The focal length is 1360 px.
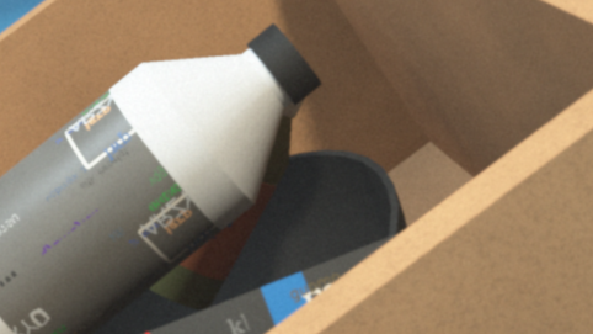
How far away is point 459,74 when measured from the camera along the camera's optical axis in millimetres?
477

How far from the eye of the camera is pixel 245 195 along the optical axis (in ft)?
1.643

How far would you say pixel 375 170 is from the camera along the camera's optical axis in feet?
1.735

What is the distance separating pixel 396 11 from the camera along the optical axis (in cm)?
50.4

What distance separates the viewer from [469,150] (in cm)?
57.6

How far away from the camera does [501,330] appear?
27.3cm

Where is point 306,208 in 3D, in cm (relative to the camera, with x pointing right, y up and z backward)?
(0.4, -1.8, -58.7)

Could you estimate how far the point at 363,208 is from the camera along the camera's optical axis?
0.559 m

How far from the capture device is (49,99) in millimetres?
610

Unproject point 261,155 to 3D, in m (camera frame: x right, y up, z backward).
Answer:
(-0.013, 0.004, -0.506)

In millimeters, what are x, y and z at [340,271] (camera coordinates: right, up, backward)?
(11, -25, -332)

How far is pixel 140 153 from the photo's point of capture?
484 mm
